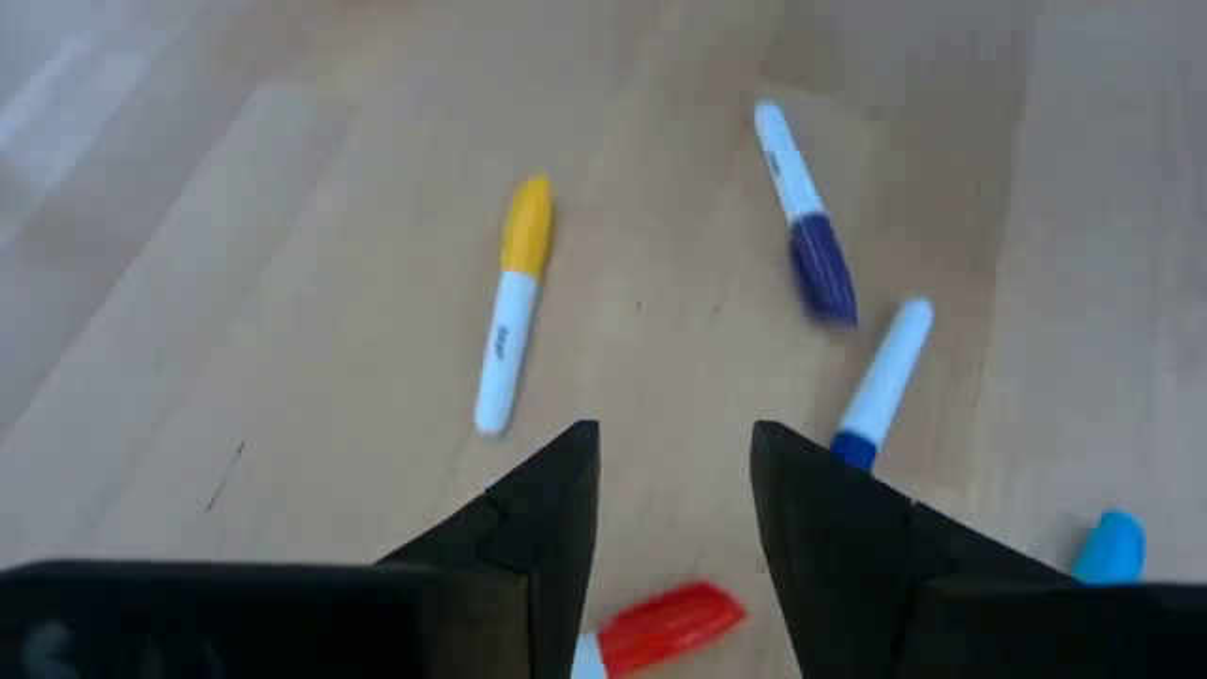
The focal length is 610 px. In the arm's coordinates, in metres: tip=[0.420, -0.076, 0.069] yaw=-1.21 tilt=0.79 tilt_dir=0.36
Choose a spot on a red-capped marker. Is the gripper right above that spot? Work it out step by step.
Red-capped marker: at (659, 623)
Spot straight below the gripper: (645, 520)
Error right in the picture: about 0.001 m
Error up in the picture: about -0.027 m
Picture right, in the arm's axes = (cos(yaw), sin(yaw)) = (cos(-1.21), sin(-1.21)) = (0.353, -0.936)
Picture up, in the arm's axes = (-sin(yaw), cos(yaw)) = (0.936, 0.353)
Move = error right * picture right + error up * picture up = 0.001 * (0.353, -0.936) + (-0.027) * (0.936, 0.353) = (-0.025, -0.010) m
Goal = tip + move = (0.420, -0.076) + (-0.025, -0.010) = (0.395, -0.086) m
Length of the move = sqrt((-0.025)^2 + (-0.010)^2) = 0.027 m
Lined up (within 0.02 m)? 0.027 >= 0.02, so no
